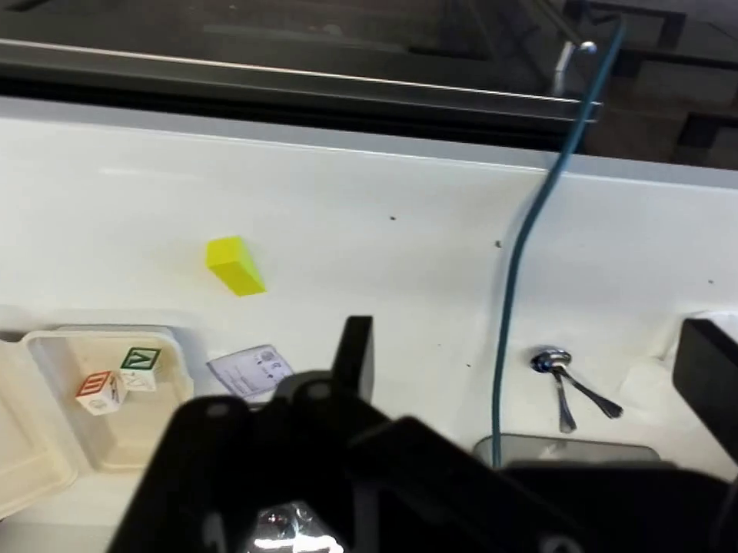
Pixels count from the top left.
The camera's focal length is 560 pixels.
Need depth of the spot at (710, 255) from the camera. Reply in plain English. -> Maybe 0.492 m.
Need depth of the spot at (334, 381) from the camera. Reply in plain English. -> Maybe 0.120 m.
Need depth of the spot at (553, 243) from the camera. Reply in plain English. -> Maybe 0.492 m.
Need depth of the spot at (190, 224) from the camera. Reply in plain English. -> Maybe 0.495 m.
Need depth of the spot at (187, 61) from the camera. Reply in plain English. -> Maybe 0.473 m.
Need depth of the spot at (403, 228) from the camera. Reply in plain English. -> Maybe 0.488 m.
